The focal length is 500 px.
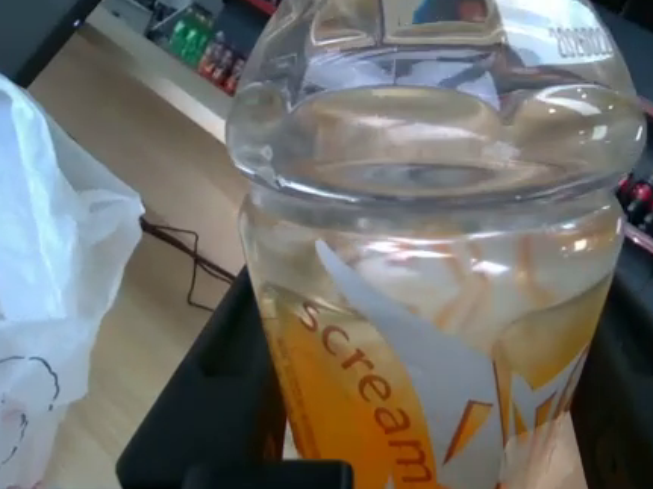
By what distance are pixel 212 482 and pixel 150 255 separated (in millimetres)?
518

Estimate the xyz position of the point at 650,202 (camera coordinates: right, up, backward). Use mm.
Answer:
(1053, 138, -1476)

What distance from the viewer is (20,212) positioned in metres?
0.313

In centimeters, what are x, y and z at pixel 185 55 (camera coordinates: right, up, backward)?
(-56.7, 77.1, -207.4)

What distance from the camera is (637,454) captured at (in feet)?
0.210

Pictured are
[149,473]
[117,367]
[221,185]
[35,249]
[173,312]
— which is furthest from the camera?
[221,185]

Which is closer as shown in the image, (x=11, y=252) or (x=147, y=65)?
(x=11, y=252)

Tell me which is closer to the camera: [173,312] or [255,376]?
[255,376]

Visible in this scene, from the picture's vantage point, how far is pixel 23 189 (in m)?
0.316

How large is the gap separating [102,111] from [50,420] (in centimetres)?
48.5

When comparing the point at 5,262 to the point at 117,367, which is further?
the point at 117,367

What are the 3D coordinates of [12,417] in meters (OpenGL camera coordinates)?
(-0.151, -0.084, -0.255)

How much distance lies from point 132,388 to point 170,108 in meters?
0.376

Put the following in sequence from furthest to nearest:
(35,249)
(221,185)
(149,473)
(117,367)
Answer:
(221,185)
(117,367)
(35,249)
(149,473)

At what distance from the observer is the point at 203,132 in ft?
1.993

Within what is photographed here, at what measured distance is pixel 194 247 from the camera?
1.975ft

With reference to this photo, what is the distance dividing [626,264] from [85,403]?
5.965 ft

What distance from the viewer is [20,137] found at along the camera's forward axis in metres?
0.328

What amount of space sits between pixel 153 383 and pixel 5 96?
22.1 cm

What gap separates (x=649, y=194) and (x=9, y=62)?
5.492ft

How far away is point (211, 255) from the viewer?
0.606m

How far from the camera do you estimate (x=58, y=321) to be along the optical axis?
0.923ft

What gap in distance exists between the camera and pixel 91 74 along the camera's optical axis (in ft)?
2.183
